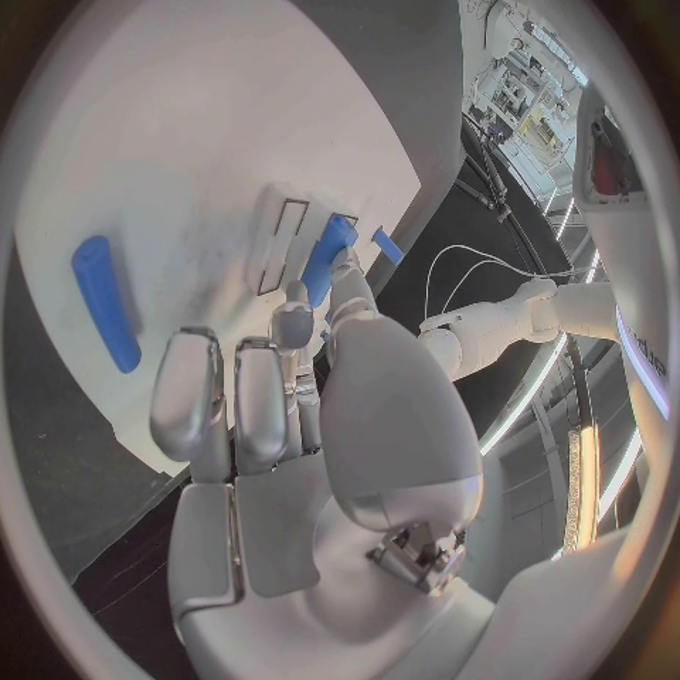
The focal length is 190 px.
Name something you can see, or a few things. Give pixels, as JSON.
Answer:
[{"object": "blue cylinder", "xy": [106, 301]}]

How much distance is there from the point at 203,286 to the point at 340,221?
9.0 centimetres

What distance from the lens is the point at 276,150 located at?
72mm

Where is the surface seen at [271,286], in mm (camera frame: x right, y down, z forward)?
(-43, -29, 126)

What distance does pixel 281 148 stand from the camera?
0.239ft

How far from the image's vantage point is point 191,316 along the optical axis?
0.310ft

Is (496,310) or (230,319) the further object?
(496,310)

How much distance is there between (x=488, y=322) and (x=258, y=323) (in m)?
0.380

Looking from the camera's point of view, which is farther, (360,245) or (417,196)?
(417,196)

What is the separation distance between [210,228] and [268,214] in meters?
0.032

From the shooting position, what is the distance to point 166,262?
0.207 feet

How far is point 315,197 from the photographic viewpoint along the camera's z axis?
0.116 metres

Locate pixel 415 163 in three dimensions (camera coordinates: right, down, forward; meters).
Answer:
(0.107, -0.182, 0.194)

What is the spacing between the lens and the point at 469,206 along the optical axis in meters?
0.518

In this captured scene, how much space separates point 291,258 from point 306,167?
1.87 inches

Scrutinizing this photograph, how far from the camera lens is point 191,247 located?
0.231 feet

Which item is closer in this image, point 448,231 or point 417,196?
point 417,196

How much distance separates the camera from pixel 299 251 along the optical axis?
0.122m
